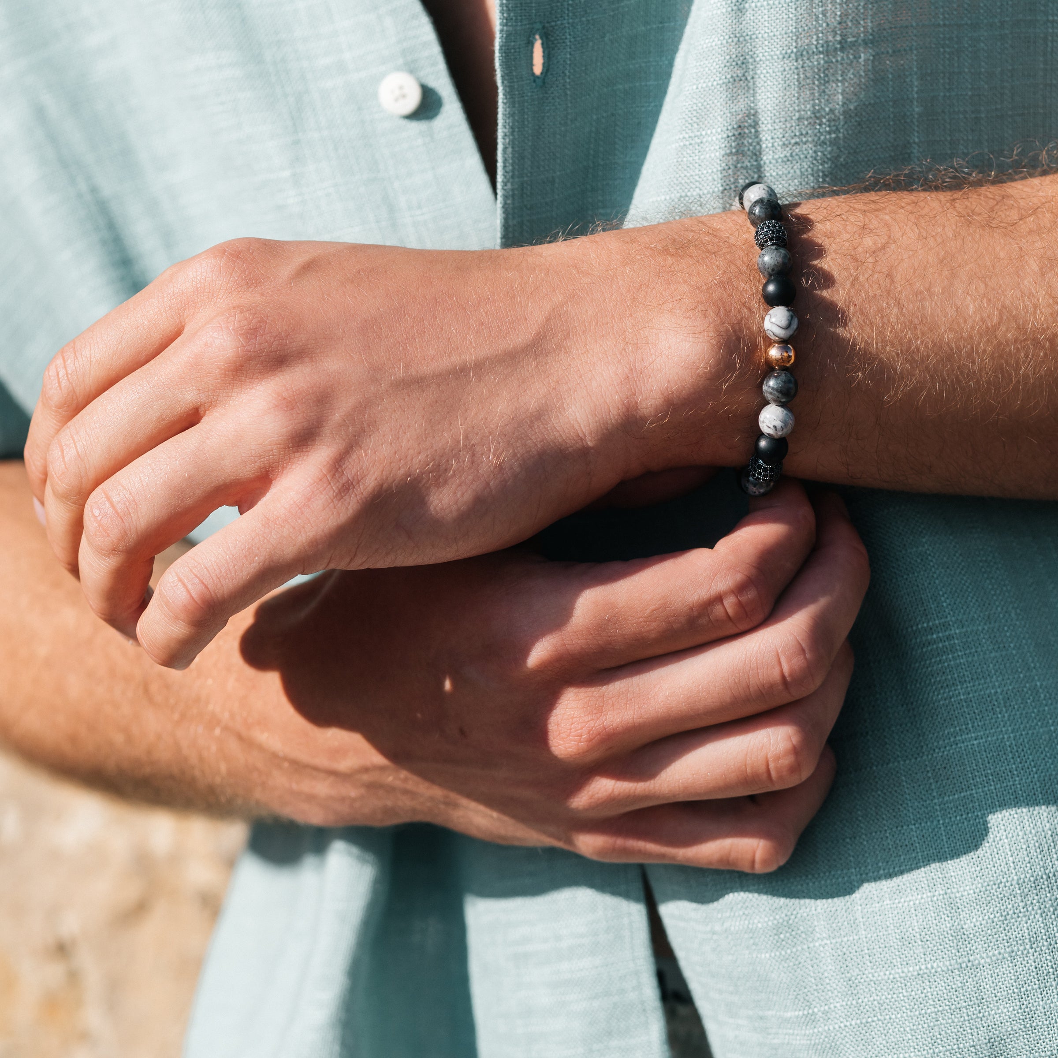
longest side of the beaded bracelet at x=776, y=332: 66 millimeters
